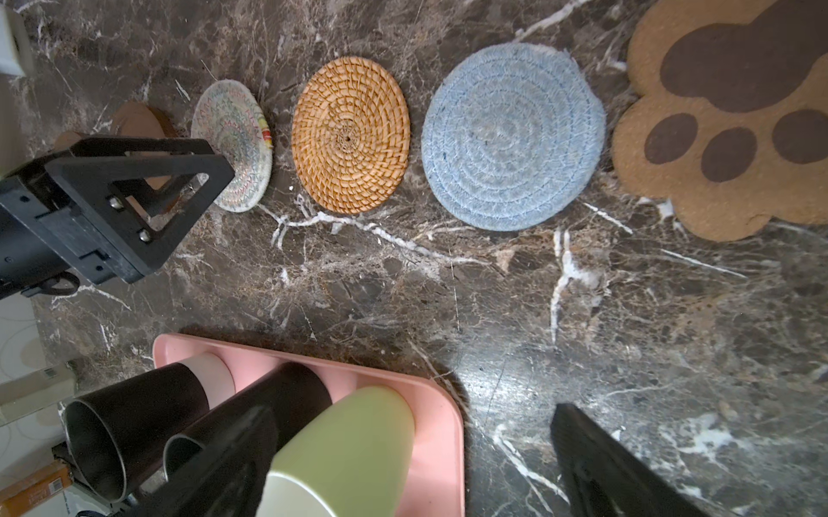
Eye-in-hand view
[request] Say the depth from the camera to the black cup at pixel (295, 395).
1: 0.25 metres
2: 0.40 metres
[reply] 1
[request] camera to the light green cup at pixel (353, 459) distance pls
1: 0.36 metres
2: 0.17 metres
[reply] 2
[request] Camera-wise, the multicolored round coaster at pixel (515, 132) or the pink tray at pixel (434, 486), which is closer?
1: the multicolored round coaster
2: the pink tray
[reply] 1
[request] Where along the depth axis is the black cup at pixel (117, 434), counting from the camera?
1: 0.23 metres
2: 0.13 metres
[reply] 1
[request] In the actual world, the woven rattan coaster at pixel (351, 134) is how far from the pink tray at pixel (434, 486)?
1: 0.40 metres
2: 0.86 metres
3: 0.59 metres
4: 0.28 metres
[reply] 4
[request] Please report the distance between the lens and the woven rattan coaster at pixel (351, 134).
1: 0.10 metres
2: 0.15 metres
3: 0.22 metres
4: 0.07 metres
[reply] 3
